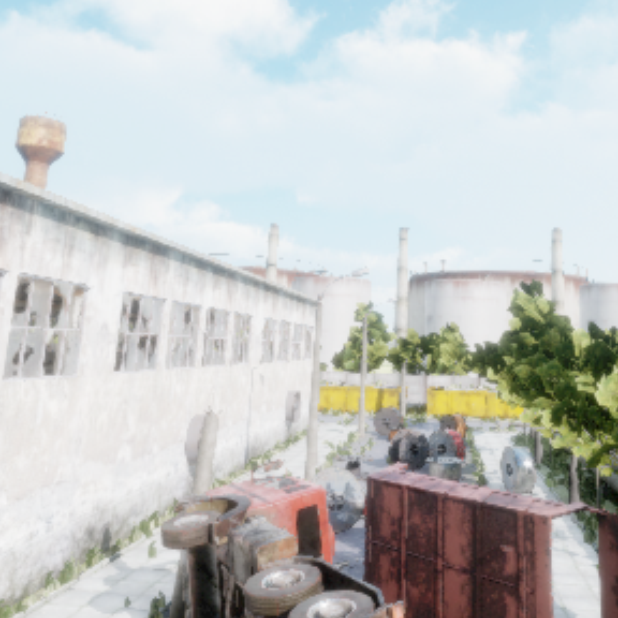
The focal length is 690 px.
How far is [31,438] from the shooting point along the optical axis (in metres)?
19.4

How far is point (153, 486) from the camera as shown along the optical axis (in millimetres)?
27347

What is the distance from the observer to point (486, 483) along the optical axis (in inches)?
1399

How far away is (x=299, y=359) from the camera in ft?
173

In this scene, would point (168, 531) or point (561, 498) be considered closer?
point (168, 531)

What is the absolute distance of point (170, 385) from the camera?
92.5 ft

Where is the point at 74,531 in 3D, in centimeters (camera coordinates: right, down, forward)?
(-652, 608, 2198)

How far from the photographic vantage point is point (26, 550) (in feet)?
64.7

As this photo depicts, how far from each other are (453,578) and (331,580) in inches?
210

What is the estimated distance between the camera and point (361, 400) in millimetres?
53532

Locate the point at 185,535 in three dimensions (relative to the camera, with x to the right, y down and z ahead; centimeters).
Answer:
(-240, 449, 1560)

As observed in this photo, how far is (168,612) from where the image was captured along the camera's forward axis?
18.8 m

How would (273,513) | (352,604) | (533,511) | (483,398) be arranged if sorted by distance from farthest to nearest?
(483,398), (273,513), (533,511), (352,604)

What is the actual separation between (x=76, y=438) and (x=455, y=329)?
201ft

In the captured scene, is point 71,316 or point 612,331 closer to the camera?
point 71,316

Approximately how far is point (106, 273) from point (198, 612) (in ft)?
34.5

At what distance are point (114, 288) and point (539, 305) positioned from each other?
3712 centimetres

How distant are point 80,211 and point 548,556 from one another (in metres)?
14.6

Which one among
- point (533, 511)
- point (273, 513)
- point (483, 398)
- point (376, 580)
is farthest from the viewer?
point (483, 398)

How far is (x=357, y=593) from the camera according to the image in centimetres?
1144

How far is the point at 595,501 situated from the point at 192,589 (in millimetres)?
19971

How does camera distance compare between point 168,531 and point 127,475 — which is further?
point 127,475

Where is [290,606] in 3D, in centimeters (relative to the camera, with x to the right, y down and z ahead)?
(-17, 450, 1181)
